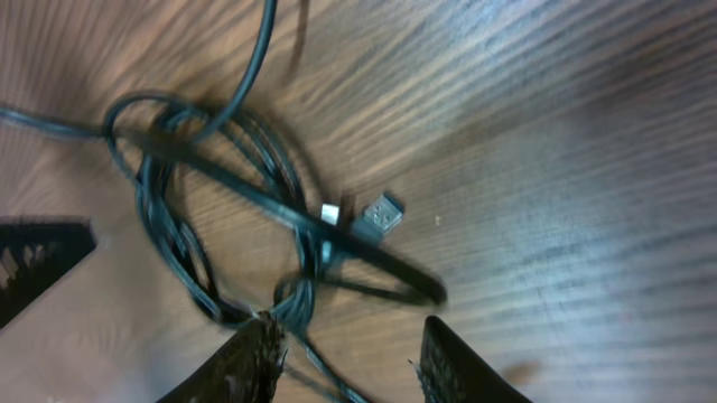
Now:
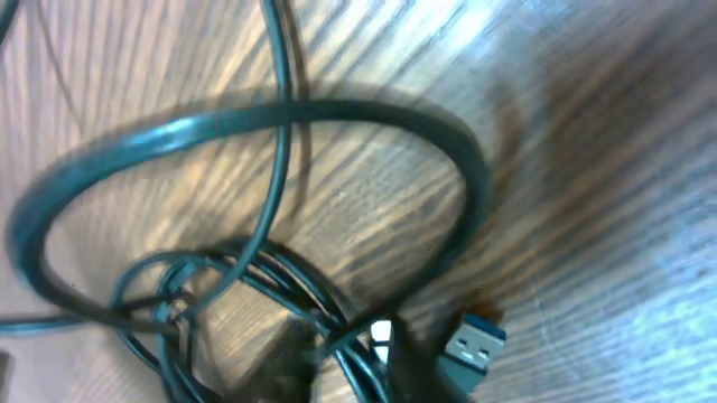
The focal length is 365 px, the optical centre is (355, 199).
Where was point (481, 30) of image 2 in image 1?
out of view
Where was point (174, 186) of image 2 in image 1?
[131, 41]
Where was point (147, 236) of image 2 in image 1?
[102, 78]
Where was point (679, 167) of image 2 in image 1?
[426, 105]
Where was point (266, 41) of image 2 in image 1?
out of view
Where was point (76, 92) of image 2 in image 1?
out of view
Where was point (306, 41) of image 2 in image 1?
out of view
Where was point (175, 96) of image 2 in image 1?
out of view
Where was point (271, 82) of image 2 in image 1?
out of view
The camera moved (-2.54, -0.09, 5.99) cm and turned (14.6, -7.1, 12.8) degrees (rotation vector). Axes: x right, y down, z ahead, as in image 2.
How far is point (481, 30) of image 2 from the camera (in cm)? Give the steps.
Same point in image 1: out of view, so can't triangulate
Depth by eye ≈ 7.7 cm
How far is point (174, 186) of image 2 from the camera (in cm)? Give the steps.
Same point in image 1: (131, 41)
Lens distortion: small
Corrected for the turn = (131, 41) rotated by (-14.6, 7.1, -12.8) degrees = (183, 190)
Disparity in x = 183 - 174 = 9 px, too small to triangulate
Depth by eye ≈ 14.7 cm
